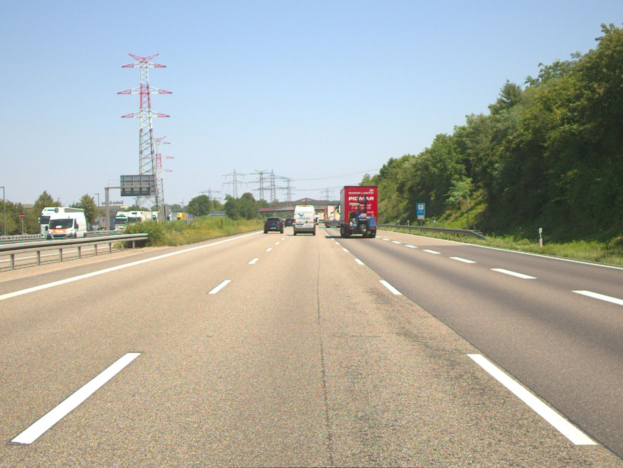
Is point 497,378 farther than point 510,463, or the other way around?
point 497,378

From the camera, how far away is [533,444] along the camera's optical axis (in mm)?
9258

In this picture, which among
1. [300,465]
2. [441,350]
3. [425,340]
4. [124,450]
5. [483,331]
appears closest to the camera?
[300,465]

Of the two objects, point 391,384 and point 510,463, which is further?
point 391,384

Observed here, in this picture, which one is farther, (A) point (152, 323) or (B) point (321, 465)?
(A) point (152, 323)

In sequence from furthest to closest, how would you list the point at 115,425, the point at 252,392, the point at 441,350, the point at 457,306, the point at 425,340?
the point at 457,306, the point at 425,340, the point at 441,350, the point at 252,392, the point at 115,425

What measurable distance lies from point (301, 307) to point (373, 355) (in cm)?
789

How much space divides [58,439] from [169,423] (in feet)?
3.47

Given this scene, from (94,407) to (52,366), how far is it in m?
3.17

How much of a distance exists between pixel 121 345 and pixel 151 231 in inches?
2161

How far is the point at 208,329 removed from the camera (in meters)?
18.7

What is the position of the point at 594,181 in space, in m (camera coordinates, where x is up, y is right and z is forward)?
(2.67, 14.64, 69.00)

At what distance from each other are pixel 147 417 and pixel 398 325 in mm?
9694

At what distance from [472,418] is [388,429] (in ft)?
2.94

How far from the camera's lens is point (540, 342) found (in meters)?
16.4

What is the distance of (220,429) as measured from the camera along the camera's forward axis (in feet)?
32.7

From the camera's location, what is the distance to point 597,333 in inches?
710

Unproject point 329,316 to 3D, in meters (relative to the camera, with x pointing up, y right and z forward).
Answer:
(-1.29, 0.29, 21.07)

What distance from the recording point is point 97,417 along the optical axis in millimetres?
10501

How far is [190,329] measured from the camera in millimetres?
18863

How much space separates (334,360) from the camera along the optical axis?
14722 mm

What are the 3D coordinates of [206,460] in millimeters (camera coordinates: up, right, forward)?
(-1453, -677, 8642)

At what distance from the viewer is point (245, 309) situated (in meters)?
22.7
